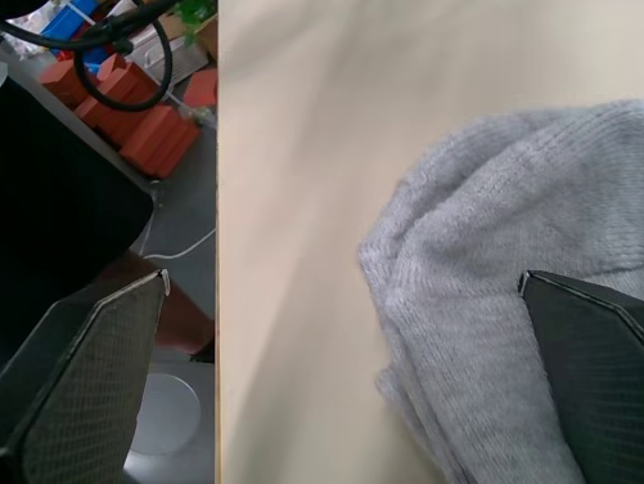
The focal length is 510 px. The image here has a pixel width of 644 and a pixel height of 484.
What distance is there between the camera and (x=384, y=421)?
0.384 feet

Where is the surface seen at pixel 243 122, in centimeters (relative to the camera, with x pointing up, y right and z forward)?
(5.9, -3.9, 24.7)

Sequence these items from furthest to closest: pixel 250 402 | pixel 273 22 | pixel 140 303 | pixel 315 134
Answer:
1. pixel 273 22
2. pixel 315 134
3. pixel 250 402
4. pixel 140 303

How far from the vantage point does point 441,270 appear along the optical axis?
10.6 cm

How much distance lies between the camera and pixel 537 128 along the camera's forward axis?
0.357 feet

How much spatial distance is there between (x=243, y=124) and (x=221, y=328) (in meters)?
0.12

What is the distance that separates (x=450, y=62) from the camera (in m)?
0.19

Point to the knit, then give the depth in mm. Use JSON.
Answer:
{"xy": [522, 352], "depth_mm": 96}

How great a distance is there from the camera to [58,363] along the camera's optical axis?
6.1 centimetres

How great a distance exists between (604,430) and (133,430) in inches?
2.95

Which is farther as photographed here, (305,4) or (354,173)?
(305,4)

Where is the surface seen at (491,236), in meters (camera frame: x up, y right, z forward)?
(0.001, 0.036, 0.106)

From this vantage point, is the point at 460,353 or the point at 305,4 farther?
the point at 305,4

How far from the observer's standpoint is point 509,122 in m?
0.12

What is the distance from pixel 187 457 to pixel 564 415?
0.924 feet

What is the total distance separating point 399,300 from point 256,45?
0.761 feet

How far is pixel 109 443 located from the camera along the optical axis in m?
0.07

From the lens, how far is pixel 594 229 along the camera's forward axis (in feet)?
0.34
